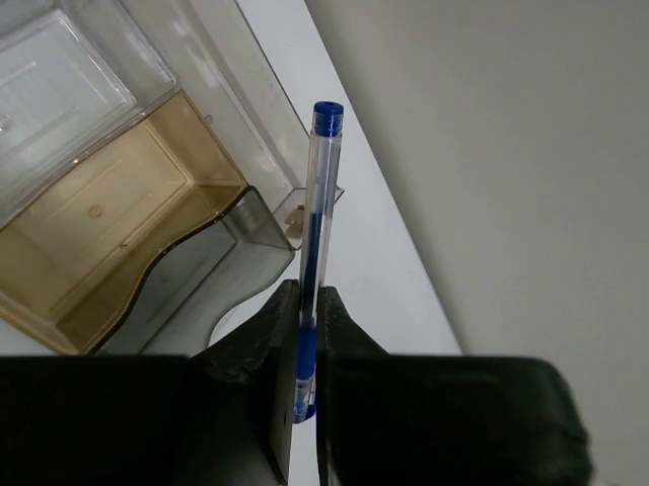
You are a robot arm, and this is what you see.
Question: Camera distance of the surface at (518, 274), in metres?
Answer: Approx. 0.53 m.

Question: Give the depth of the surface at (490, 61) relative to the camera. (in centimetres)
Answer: Approx. 35 cm.

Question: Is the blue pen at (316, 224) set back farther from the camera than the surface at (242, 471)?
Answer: Yes.

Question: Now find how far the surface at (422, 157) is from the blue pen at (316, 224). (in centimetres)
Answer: Approx. 40 cm.

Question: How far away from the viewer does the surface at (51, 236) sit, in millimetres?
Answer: Approx. 259 mm.

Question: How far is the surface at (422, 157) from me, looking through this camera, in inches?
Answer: Approx. 19 in.

